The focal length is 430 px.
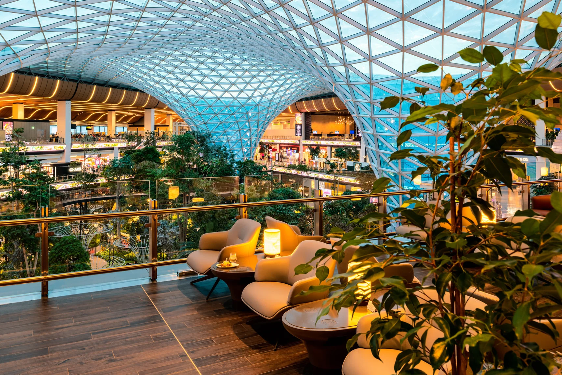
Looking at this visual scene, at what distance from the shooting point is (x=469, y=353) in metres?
1.46

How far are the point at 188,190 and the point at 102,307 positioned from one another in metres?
6.22

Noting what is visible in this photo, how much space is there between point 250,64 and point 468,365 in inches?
1379

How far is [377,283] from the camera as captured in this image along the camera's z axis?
1969 millimetres

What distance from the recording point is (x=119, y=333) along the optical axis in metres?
5.18

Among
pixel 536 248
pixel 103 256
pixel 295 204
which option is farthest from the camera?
pixel 295 204

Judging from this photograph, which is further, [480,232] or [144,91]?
[144,91]

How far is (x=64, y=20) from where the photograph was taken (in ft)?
67.5

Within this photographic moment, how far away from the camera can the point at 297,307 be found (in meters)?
4.94

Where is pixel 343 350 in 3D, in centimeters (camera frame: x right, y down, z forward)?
(62, 162, 429)

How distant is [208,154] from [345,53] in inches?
624

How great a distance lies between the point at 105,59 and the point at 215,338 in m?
34.1

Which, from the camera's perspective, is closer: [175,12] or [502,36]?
[502,36]

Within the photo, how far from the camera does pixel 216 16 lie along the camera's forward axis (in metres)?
23.5

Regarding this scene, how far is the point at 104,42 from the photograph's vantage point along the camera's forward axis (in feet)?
85.9

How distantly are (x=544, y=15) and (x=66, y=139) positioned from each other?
47573 millimetres

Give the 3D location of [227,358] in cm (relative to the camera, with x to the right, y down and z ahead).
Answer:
(-58, 186, 465)

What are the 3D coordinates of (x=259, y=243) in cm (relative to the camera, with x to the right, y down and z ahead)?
(-43, 109, 835)

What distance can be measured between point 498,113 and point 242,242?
19.3 ft

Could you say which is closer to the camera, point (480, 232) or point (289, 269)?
point (480, 232)

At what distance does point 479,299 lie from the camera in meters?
4.91

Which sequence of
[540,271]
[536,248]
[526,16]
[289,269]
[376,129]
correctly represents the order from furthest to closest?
[376,129] > [526,16] > [289,269] > [536,248] > [540,271]

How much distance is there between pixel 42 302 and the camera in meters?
6.17
